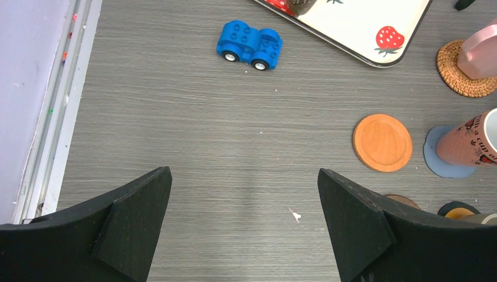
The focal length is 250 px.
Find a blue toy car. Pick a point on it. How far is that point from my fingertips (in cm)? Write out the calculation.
Where the fingertips would meet: pixel (243, 173), depth ~ 14.9 cm
Blue toy car: pixel (249, 45), depth ~ 37.0 cm
Forward = object depth - fingertip depth = 37.0 - 14.9 = 22.1 cm
Right of the fingertips ~ 0.5 cm
Down from the fingertips ~ -15.9 cm
Total distance = sqrt(forward**2 + right**2 + down**2) = sqrt(22.1**2 + 0.5**2 + (-15.9)**2) = 27.2 cm
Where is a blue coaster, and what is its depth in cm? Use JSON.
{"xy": [448, 170], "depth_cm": 37.5}
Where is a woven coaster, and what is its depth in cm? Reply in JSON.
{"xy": [475, 88], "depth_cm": 41.0}
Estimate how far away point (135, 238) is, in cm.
10.2
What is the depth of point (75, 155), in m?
0.350
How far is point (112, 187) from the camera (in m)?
0.342
